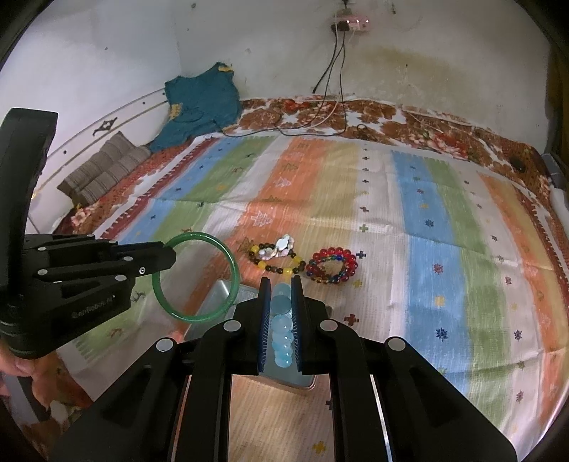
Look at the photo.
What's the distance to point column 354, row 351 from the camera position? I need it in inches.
~2.4 in

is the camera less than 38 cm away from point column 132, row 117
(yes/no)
no

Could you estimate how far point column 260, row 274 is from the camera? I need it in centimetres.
~33.0 cm

